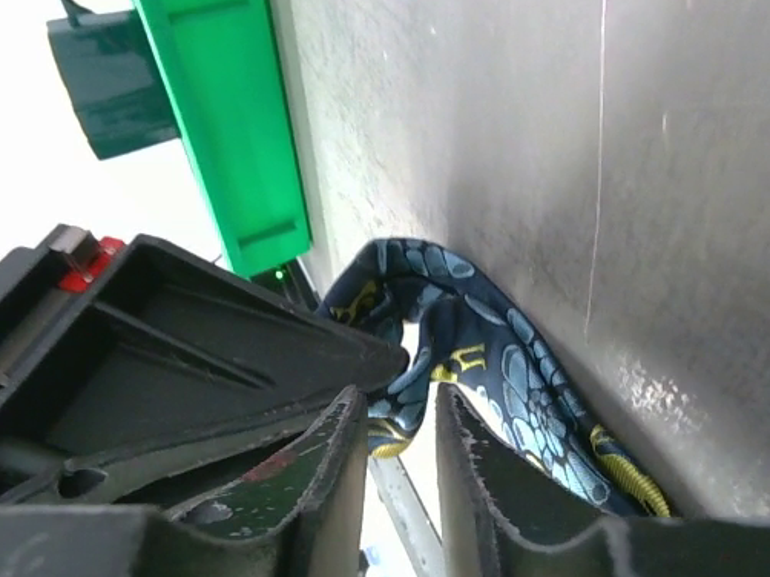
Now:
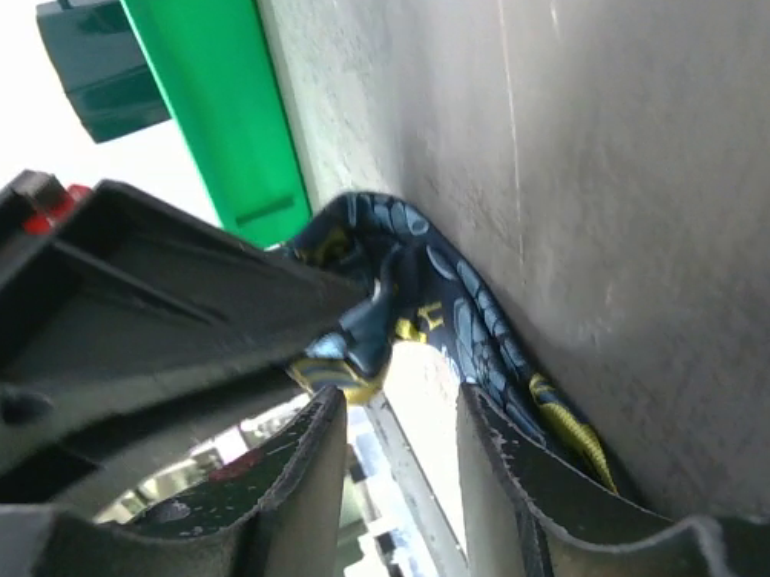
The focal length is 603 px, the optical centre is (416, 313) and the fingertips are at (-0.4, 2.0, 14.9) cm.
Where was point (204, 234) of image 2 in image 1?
[243, 290]
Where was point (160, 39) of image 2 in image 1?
[180, 65]
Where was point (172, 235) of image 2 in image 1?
[206, 290]
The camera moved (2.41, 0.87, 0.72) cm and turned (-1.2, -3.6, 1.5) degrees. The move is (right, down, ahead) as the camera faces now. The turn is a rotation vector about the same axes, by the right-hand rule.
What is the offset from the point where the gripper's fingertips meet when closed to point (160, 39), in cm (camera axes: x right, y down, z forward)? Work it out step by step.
Match in image 1: (180, 65)
Lens distortion: small
Without the rotation = (180, 65) rotated by (1.2, 3.6, -1.5) degrees = (214, 62)
Shift in x = 214 − 160 = 54 px
Pixels from centre = 214 − 416 = -202 px
Depth = (focal length × move right − pixels from centre × move ahead) / shift = (603 × 2.41 − (-202) × 0.72) / 54 = (1453.23 − (-145.44)) / 54 = 1598.67 / 54 = 29.6 cm
Right of the camera ≈ -12.8 cm
Down from the camera ≈ -13.6 cm
From the fingertips = (right, down, depth) − fingertips = (-12.8, -13.6, 29.6) − (-0.4, 2.0, 14.9) = (-12.4, -15.6, 14.7) cm
Between the fingers? no
